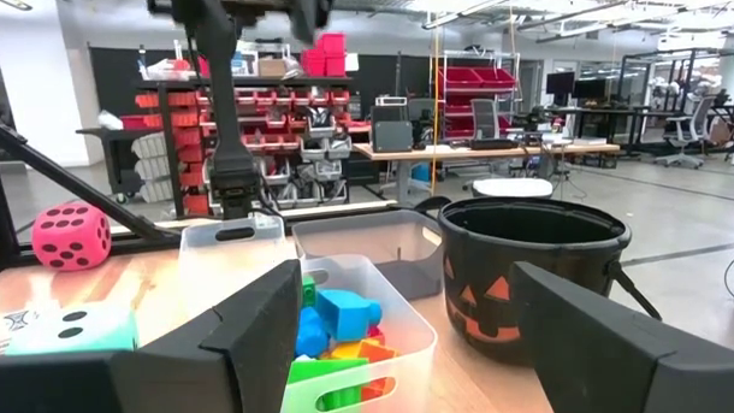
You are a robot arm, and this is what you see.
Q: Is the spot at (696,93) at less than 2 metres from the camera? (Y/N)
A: N
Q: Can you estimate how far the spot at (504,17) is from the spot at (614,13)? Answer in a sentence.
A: The distance is about 1.33 metres.
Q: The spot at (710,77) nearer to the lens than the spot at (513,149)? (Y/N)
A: N
